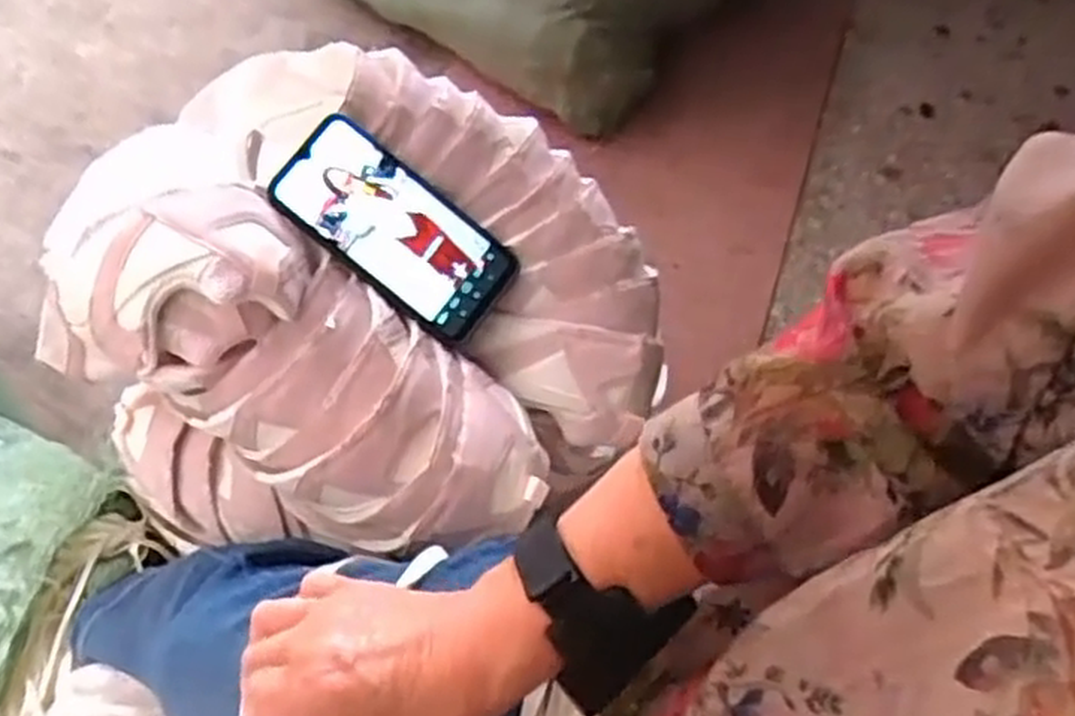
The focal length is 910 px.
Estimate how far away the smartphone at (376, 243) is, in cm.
60.4
